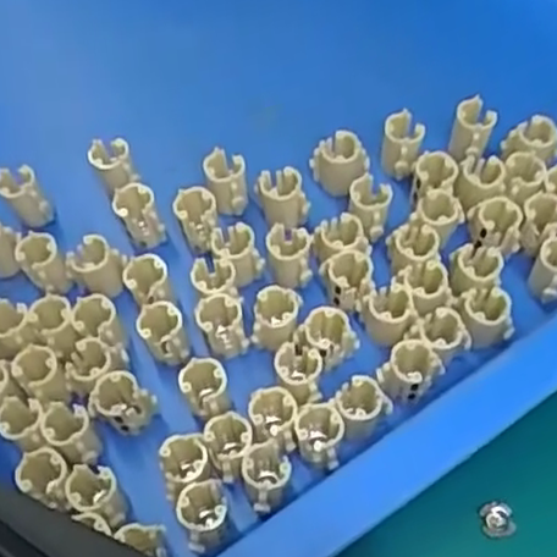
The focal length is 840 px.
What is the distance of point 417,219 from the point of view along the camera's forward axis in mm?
279

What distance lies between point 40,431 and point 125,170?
0.319ft

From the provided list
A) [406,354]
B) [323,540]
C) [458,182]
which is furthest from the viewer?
[458,182]

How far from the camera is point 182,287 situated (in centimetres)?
29.9

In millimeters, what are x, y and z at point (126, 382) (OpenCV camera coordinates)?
(-46, 32, 257)

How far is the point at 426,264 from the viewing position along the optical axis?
0.272 meters

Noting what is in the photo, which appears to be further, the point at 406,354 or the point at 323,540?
the point at 406,354

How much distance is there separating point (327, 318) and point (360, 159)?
0.060 m

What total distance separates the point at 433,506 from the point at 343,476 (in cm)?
4.6

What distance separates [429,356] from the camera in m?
0.256

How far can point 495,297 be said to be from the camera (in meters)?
0.266

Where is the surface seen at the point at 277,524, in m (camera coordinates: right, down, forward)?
(0.000, 0.064, 0.217)

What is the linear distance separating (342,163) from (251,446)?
0.345 feet

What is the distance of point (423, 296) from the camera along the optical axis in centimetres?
26.5

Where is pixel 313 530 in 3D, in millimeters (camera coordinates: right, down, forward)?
(9, 65, 215)

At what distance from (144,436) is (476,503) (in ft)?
0.345

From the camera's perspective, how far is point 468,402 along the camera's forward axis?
0.229 metres

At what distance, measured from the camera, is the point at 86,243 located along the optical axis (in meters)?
0.280

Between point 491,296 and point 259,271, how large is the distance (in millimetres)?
76

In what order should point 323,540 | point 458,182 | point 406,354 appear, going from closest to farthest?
1. point 323,540
2. point 406,354
3. point 458,182

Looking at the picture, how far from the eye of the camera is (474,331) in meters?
0.264

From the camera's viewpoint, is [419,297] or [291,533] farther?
[419,297]
